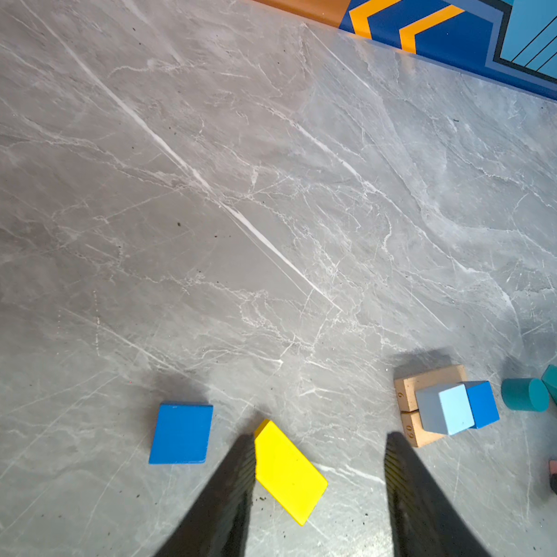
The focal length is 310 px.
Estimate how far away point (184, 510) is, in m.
0.196
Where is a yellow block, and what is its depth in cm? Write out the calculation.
Location: (291, 478)
Opposite edges: (254, 439), (315, 505)
Span in the image = √((315 - 254)² + (505 - 439)²) = 90 px
Actual span ≈ 6.0 cm
Distance = focal length · actual span / span in the image = 310 · 6.0 / 90 = 20.7 cm
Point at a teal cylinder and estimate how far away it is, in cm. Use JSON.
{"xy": [526, 395], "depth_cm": 30.9}
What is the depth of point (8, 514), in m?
0.165
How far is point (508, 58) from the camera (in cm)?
52.8
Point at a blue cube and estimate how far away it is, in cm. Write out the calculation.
Location: (182, 420)
Opposite edges: (155, 431), (208, 438)
Span in the image = √((208 - 155)² + (438 - 431)²) = 53 px
Actual span ≈ 2.9 cm
Distance = focal length · actual span / span in the image = 310 · 2.9 / 53 = 17.0 cm
